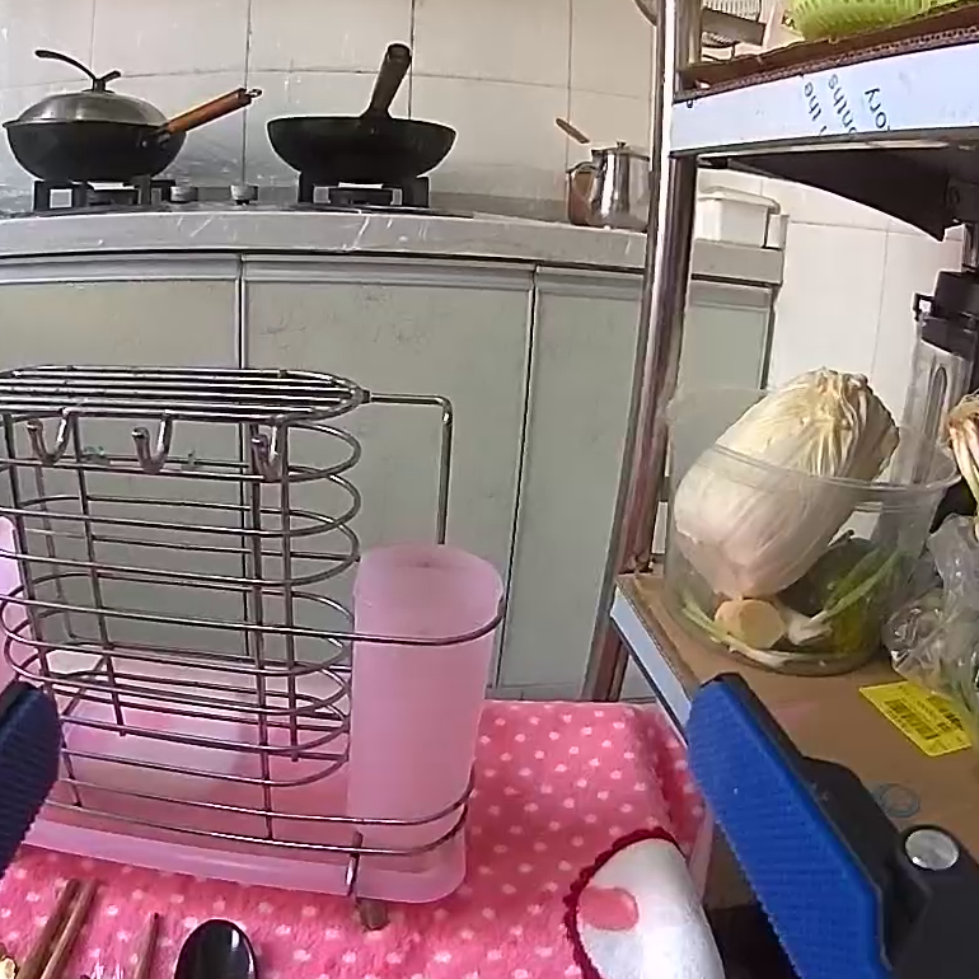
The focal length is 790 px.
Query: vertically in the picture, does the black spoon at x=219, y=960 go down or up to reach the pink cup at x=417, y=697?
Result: Up.
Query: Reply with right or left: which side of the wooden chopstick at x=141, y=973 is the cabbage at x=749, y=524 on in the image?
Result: Right.
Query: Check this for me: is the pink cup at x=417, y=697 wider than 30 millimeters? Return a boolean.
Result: True
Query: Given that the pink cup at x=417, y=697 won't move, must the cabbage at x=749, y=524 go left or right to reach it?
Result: Left.
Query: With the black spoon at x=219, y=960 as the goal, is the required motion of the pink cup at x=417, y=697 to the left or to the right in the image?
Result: Left.
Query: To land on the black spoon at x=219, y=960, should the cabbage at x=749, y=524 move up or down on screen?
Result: Down.
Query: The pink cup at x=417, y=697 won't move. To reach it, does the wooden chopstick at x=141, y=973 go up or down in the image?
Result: Up.
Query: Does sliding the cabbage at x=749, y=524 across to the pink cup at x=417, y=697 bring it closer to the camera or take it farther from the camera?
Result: Closer.
